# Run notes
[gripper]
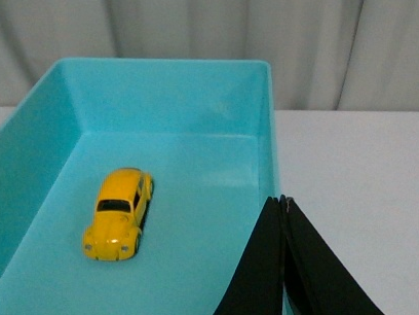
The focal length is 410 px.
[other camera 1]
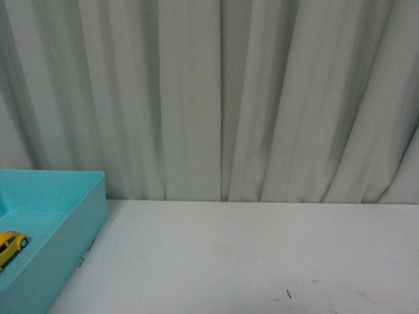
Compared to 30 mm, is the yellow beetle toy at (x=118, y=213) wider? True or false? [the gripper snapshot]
true
